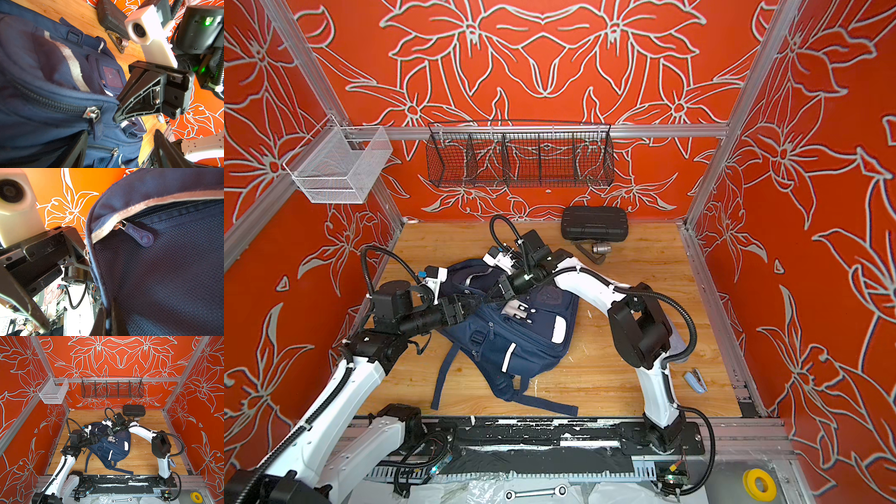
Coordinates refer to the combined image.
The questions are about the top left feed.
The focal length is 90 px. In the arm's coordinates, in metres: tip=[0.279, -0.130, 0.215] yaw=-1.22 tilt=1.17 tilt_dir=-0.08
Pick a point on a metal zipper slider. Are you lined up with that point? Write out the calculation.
Metal zipper slider: pixel (91, 114)
Going straight down, the gripper lands at: (102, 136)
Gap right in the image ~ -0.027 m
Gap up in the image ~ 0.017 m
Image right, in the arm's axes = (cos(yaw), sin(yaw)) = (cos(-1.22), sin(-1.22)) = (0.344, -0.939)
Image up, in the arm's axes = (-sin(yaw), cos(yaw)) = (0.939, 0.344)
Move = gap right * image right + gap up * image up = -0.027 * (0.344, -0.939) + 0.017 * (0.939, 0.344) = (0.007, 0.031) m
Goal = tip + move = (0.279, -0.130) + (0.007, 0.031) = (0.286, -0.099) m
Length of the move = sqrt(0.007**2 + 0.031**2) = 0.032 m
Lined up (within 0.02 m)? 0.032 >= 0.02, so no
